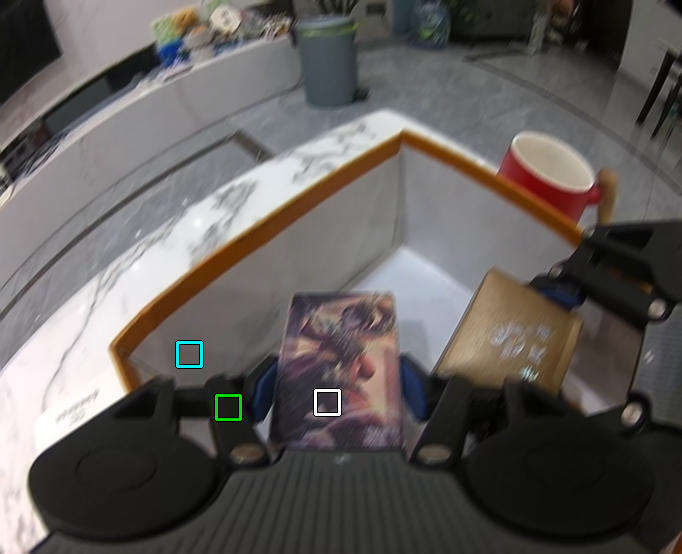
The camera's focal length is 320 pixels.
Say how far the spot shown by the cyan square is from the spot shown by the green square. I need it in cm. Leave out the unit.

10.3

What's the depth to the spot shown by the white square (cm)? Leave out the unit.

11.4

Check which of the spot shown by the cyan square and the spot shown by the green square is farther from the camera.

spot shown by the cyan square

